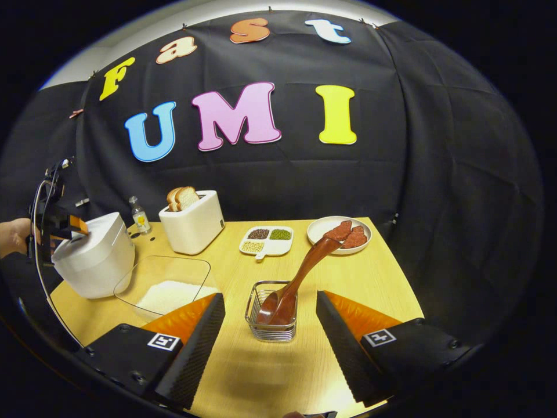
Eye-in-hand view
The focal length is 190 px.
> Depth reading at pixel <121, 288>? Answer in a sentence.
It's about 10.7 inches away.
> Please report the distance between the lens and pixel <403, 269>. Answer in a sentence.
Pixel <403, 269> sits about 29.5 inches away.
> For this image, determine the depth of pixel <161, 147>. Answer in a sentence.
I'd estimate 26.7 inches.
